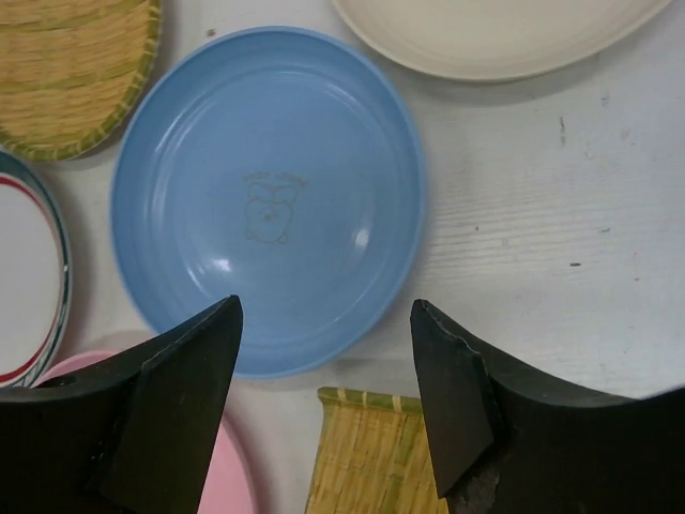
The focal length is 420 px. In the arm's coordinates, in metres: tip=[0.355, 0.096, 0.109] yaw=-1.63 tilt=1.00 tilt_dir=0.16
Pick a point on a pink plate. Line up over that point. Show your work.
Pink plate: at (227, 495)
Going straight down, the gripper lands at: (375, 305)
Offset right in the picture ≈ -0.099 m
Offset up in the picture ≈ -0.121 m
Picture right, in the arm's axes = (cos(yaw), sin(yaw)) = (cos(-1.63), sin(-1.63)) = (-0.059, -0.998)
Picture up, in the arm's axes = (-sin(yaw), cos(yaw)) = (0.998, -0.059)
Move = offset right * picture right + offset up * picture up = -0.099 * (-0.059, -0.998) + (-0.121) * (0.998, -0.059) = (-0.115, 0.106) m
New position = tip + move = (0.355, 0.096) + (-0.115, 0.106) = (0.240, 0.202) m
Distance to move = sqrt((-0.115)^2 + 0.106^2) = 0.156 m
Lined up already (within 0.02 m)? 0.156 >= 0.02, so no
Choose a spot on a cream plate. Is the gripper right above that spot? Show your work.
Cream plate: at (465, 40)
Going straight down, the gripper lands at: (375, 305)
Offset right in the picture ≈ 0.048 m
Offset up in the picture ≈ 0.143 m
Picture right, in the arm's axes = (cos(yaw), sin(yaw)) = (cos(-1.63), sin(-1.63)) = (-0.059, -0.998)
Picture up, in the arm's axes = (-sin(yaw), cos(yaw)) = (0.998, -0.059)
Move = offset right * picture right + offset up * picture up = 0.048 * (-0.059, -0.998) + 0.143 * (0.998, -0.059) = (0.140, -0.056) m
New position = tip + move = (0.355, 0.096) + (0.140, -0.056) = (0.495, 0.040) m
Distance to move = sqrt(0.140^2 + (-0.056)^2) = 0.151 m
Lined up (within 0.02 m)? 0.151 >= 0.02, so no
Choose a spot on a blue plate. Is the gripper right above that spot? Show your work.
Blue plate: at (270, 186)
Going straight down, the gripper lands at: (375, 305)
Offset right in the picture ≈ -0.070 m
Offset up in the picture ≈ 0.072 m
Picture right, in the arm's axes = (cos(yaw), sin(yaw)) = (cos(-1.63), sin(-1.63)) = (-0.059, -0.998)
Picture up, in the arm's axes = (-sin(yaw), cos(yaw)) = (0.998, -0.059)
Move = offset right * picture right + offset up * picture up = -0.070 * (-0.059, -0.998) + 0.072 * (0.998, -0.059) = (0.076, 0.066) m
New position = tip + move = (0.355, 0.096) + (0.076, 0.066) = (0.431, 0.162) m
Distance to move = sqrt(0.076^2 + 0.066^2) = 0.101 m
Lined up (within 0.02 m)? 0.101 >= 0.02, so no
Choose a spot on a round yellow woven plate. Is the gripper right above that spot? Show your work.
Round yellow woven plate: at (77, 58)
Going straight down, the gripper lands at: (375, 305)
Offset right in the picture ≈ -0.222 m
Offset up in the picture ≈ 0.173 m
Picture right, in the arm's axes = (cos(yaw), sin(yaw)) = (cos(-1.63), sin(-1.63)) = (-0.059, -0.998)
Picture up, in the arm's axes = (-sin(yaw), cos(yaw)) = (0.998, -0.059)
Move = offset right * picture right + offset up * picture up = -0.222 * (-0.059, -0.998) + 0.173 * (0.998, -0.059) = (0.186, 0.211) m
New position = tip + move = (0.355, 0.096) + (0.186, 0.211) = (0.541, 0.307) m
Distance to move = sqrt(0.186^2 + 0.211^2) = 0.281 m
Lined up (within 0.02 m)? 0.281 >= 0.02, so no
